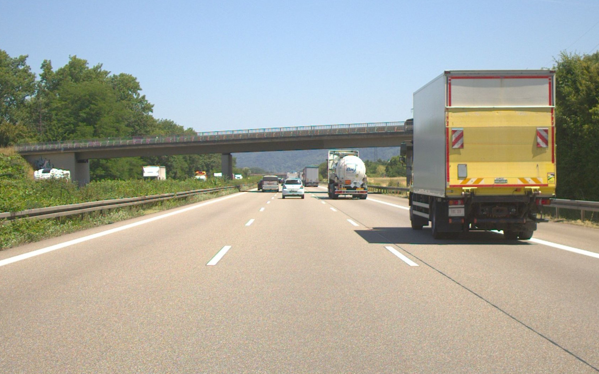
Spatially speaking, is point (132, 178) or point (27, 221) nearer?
point (27, 221)

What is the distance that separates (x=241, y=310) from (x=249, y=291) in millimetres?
2265

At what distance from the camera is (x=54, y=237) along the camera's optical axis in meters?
29.0

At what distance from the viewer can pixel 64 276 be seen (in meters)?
18.2

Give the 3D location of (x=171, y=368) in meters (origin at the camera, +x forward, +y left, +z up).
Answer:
(9.60, 1.02, -1.43)

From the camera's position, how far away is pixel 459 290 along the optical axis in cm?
1624

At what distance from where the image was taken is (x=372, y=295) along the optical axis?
50.7 ft

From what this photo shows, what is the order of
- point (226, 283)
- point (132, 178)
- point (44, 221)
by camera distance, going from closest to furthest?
point (226, 283), point (44, 221), point (132, 178)

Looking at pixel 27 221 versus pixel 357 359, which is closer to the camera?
pixel 357 359

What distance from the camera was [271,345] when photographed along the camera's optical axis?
35.6 feet

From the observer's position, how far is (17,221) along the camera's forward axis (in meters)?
26.0

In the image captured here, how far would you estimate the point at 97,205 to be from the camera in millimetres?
38713

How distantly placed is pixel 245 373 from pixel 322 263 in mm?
11593

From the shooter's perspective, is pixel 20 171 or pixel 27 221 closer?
pixel 27 221

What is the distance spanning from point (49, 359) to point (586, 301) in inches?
293

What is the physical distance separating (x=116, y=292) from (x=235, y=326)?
150 inches

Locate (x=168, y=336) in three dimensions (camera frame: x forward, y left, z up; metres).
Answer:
(11.43, 1.24, -1.41)

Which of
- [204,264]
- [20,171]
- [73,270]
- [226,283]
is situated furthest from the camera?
[20,171]

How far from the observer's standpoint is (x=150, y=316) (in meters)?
13.1

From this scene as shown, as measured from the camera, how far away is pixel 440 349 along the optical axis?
35.0 ft

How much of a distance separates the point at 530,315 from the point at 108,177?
39.5m

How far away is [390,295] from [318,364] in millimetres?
5783

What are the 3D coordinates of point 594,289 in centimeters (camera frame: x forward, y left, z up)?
(1662, -405, -139)
